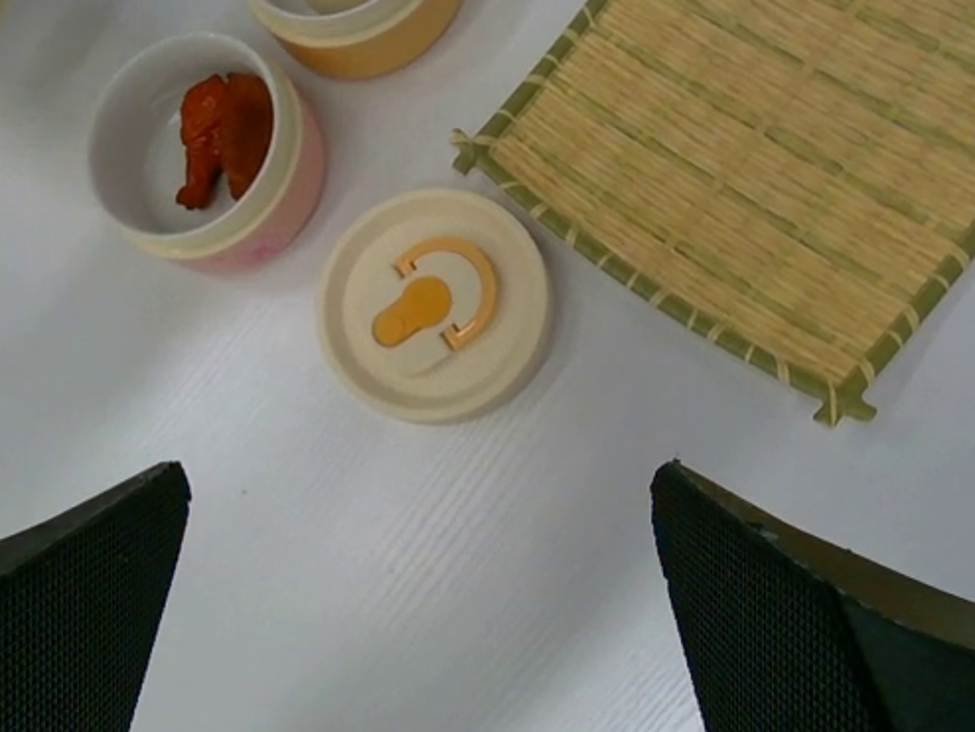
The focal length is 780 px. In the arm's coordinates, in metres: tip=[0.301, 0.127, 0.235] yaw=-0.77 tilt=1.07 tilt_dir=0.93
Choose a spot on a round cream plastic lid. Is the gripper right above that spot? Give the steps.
Round cream plastic lid: pixel (437, 281)
Spot straight below the gripper: (529, 499)
Error right in the image ≈ -0.041 m
Error up in the image ≈ 0.102 m
Image right, in the arm's axes = (cos(yaw), sin(yaw)) = (cos(-0.77), sin(-0.77)) = (0.718, -0.696)
Image up, in the arm's axes = (-sin(yaw), cos(yaw)) = (0.696, 0.718)
Move = error right · image right + error up · image up = -0.041 · (0.718, -0.696) + 0.102 · (0.696, 0.718) = (0.042, 0.102) m
Target = tip + move = (0.301, 0.127) + (0.042, 0.102) = (0.343, 0.229) m
Distance to move = √(0.042² + 0.102²) = 0.110 m
Lined up (within 0.02 m)? 0.110 ≥ 0.02, so no
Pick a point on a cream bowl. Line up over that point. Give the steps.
Cream bowl: pixel (133, 146)
Spot straight below the gripper: (529, 499)
Error right in the image ≈ -0.203 m
Error up in the image ≈ 0.185 m
Image right, in the arm's axes = (cos(yaw), sin(yaw)) = (cos(-0.77), sin(-0.77)) = (0.718, -0.696)
Image up, in the arm's axes = (-sin(yaw), cos(yaw)) = (0.696, 0.718)
Move = error right · image right + error up · image up = -0.203 · (0.718, -0.696) + 0.185 · (0.696, 0.718) = (-0.017, 0.274) m
Target = tip + move = (0.301, 0.127) + (-0.017, 0.274) = (0.284, 0.401) m
Distance to move = √((-0.017)² + 0.274²) = 0.275 m
Lined up already (within 0.02 m)? 0.275 ≥ 0.02, so no
